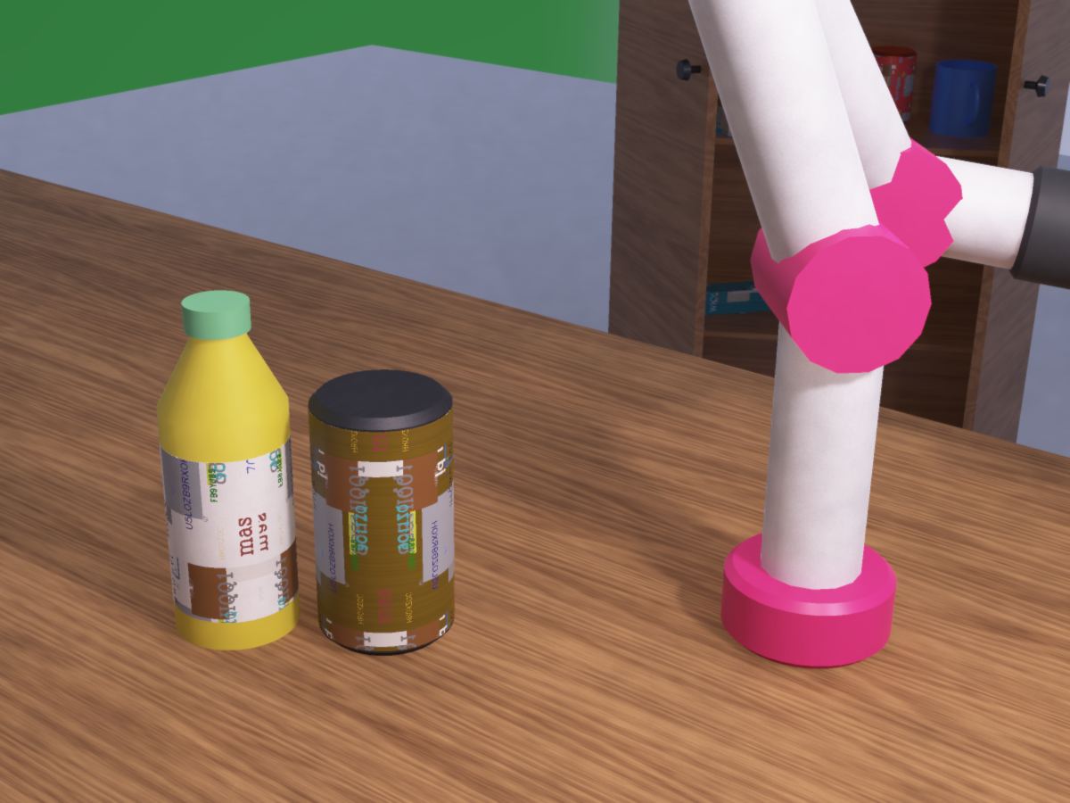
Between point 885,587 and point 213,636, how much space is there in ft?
1.040

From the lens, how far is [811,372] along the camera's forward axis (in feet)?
2.216

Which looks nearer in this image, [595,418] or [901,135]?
[901,135]

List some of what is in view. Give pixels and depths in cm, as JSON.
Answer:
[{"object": "bottle", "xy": [227, 483], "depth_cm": 69.0}]

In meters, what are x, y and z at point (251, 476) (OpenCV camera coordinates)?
(-0.129, 0.034, 0.694)

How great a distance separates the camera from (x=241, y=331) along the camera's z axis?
68.4 centimetres

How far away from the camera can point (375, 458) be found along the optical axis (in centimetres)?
67.7

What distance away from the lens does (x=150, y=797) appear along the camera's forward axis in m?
0.622

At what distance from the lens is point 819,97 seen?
0.626 metres

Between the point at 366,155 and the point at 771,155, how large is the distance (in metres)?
4.185

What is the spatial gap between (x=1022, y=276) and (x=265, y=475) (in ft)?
1.247

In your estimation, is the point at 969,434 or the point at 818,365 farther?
the point at 969,434

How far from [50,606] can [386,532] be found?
0.626 ft

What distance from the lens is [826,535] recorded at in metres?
0.704

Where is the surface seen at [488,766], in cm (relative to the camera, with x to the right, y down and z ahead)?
(-2.0, 15.3, 64.3)

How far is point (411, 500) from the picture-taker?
0.689m

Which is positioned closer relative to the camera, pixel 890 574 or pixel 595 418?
pixel 890 574

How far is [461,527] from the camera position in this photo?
842 mm
